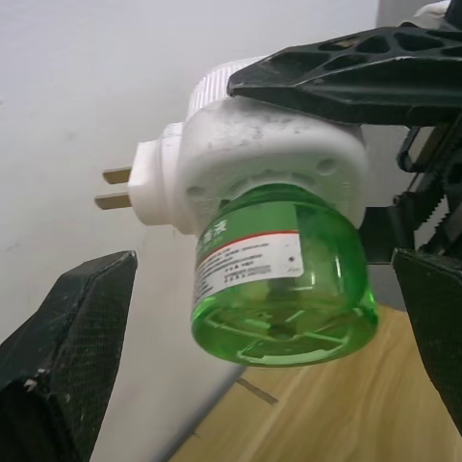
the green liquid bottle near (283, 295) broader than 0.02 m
yes
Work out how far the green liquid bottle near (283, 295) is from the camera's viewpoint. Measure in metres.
0.077
